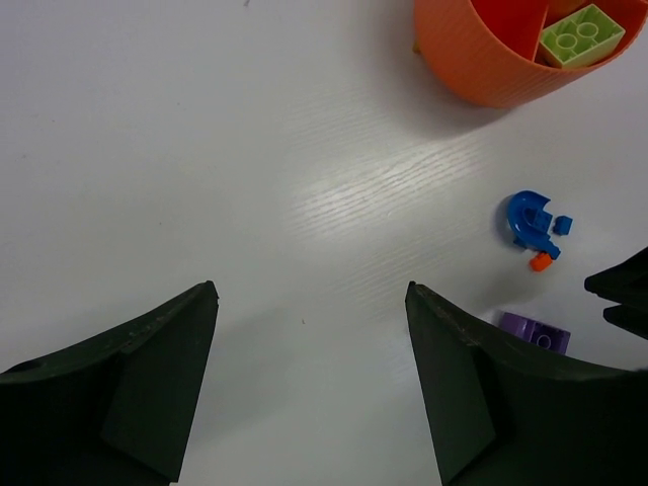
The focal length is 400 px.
Need to know the nearer one: the spot at (432, 328) or the spot at (272, 53).
The nearer one is the spot at (432, 328).
what is distance of the spot at (503, 107) to the camera
About 13.0 in from the camera.
Camera-to-spot at (196, 159) range?
The depth is 12.0 in.
Any idea how far the spot at (154, 114) is from the spot at (503, 107)?
About 11.1 in.
How far off is the spot at (99, 25) from whoever took this picture?
I'd say 11.6 in.
What is the Euclidean distance between the spot at (99, 25) and the spot at (432, 328)?
13.0 in
